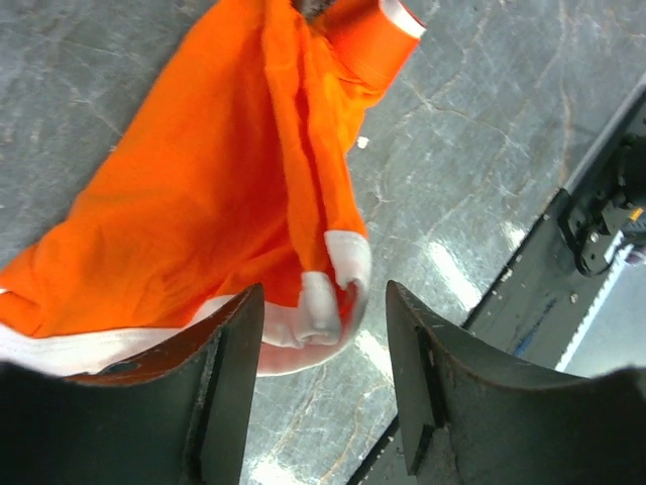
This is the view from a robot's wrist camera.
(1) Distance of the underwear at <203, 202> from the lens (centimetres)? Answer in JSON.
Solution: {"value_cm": 16.2}
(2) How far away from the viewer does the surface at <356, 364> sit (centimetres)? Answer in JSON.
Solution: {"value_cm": 24.0}
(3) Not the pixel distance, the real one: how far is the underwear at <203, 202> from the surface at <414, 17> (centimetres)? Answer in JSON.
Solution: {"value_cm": 13.1}
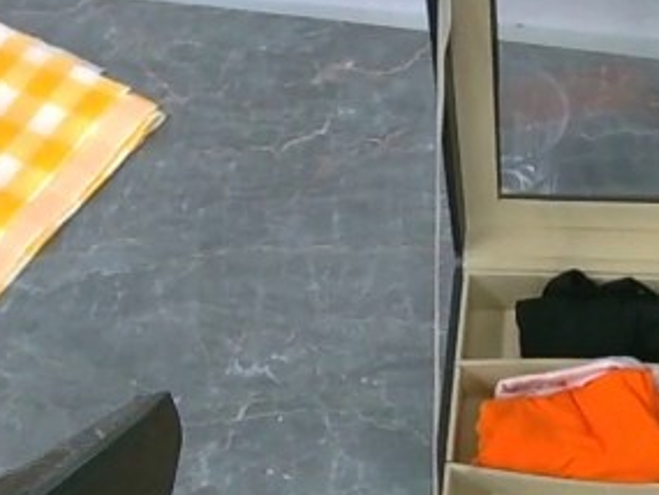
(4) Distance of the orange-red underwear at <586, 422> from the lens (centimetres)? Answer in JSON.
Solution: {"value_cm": 45.4}
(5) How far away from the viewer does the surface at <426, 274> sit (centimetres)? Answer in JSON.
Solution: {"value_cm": 58.5}
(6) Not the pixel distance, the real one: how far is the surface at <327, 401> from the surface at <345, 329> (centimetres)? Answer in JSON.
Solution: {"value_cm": 4.9}
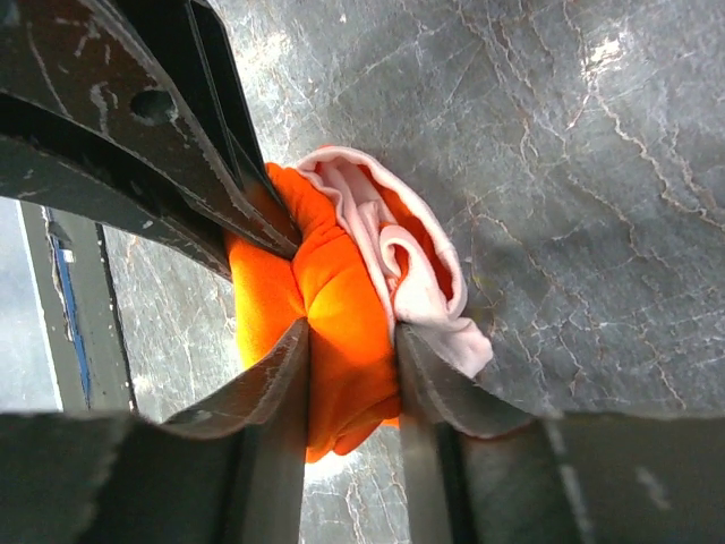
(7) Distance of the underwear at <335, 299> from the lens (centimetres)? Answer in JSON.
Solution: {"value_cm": 13.6}
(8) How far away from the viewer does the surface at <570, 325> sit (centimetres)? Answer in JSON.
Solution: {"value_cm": 13.0}
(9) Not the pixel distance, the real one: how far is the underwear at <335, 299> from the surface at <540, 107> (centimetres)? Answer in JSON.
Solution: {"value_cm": 8.2}
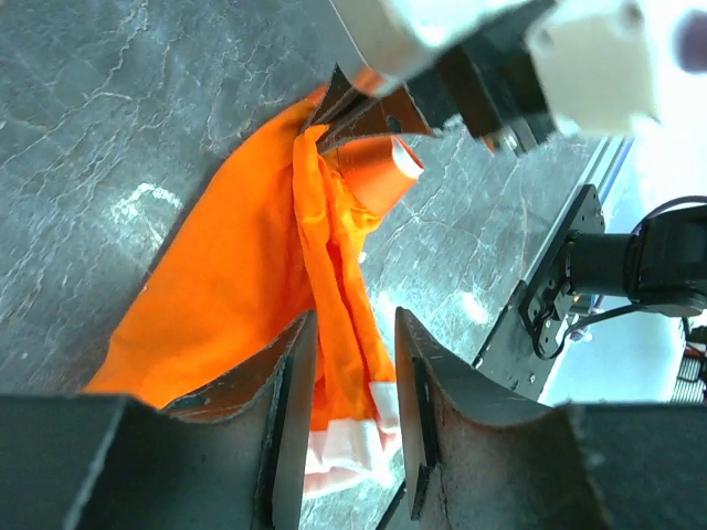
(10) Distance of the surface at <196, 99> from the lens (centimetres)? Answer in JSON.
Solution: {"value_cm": 19.3}
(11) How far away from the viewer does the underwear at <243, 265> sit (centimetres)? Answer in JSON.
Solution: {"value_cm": 18.9}
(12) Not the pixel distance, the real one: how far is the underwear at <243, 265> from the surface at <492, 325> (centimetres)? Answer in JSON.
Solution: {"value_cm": 25.3}
